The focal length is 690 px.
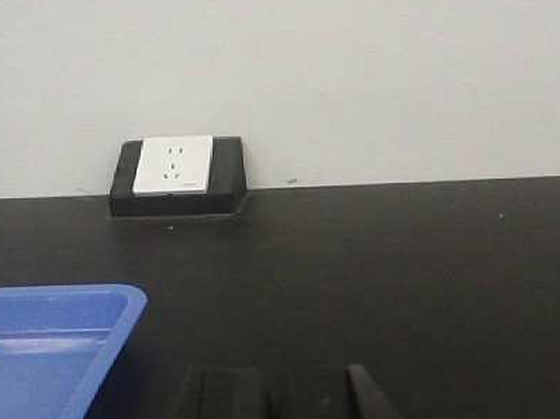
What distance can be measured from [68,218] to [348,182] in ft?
1.101

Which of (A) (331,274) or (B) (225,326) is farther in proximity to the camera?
(A) (331,274)

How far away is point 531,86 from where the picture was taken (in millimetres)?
797

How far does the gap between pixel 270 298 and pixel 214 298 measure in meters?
0.048

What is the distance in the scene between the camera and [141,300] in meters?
0.517

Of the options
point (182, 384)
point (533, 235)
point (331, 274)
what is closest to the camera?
point (182, 384)

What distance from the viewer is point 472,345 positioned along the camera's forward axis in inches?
18.84

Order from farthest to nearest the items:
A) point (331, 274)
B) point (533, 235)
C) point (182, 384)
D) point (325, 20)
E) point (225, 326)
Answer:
point (325, 20) → point (533, 235) → point (331, 274) → point (225, 326) → point (182, 384)

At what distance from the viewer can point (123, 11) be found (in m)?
0.816

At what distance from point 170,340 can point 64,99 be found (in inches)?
17.70

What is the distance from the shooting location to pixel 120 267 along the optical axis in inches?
25.93

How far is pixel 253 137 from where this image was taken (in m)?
0.848

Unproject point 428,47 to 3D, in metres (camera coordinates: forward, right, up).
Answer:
(0.795, 0.167, 0.183)

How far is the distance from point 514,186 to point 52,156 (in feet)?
1.831

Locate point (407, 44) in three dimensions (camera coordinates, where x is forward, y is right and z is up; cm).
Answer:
(79.6, 14.4, 18.6)

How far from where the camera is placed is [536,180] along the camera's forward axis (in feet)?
2.626

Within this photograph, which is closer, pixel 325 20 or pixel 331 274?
pixel 331 274

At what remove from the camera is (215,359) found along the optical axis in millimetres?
485

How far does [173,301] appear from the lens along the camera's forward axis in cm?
58.1

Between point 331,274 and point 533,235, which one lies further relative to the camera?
point 533,235

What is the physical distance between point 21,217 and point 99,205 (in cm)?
9.0

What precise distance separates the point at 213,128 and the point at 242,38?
11.2cm

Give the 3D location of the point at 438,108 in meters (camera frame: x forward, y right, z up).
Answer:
(0.815, 0.184, 0.117)
